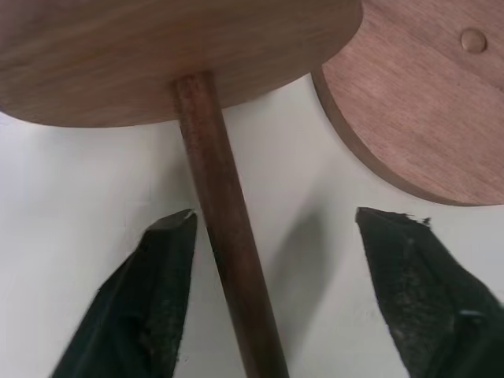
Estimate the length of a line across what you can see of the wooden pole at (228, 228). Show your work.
Real size ≈ 1.2 cm
Edges: (208, 234), (249, 223)
Apparent size = √((249 - 208)² + (234 - 223)²) = 42 px
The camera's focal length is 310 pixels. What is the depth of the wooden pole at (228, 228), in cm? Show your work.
Depth = focal length · real size / apparent size = 310 · 1.2 / 42 = 8.9 cm
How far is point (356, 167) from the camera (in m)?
0.134
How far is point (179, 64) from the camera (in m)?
0.076
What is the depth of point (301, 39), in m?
0.080
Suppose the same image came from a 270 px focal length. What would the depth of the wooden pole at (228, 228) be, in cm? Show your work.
Depth = focal length · real size / apparent size = 270 · 1.2 / 42 = 7.7 cm
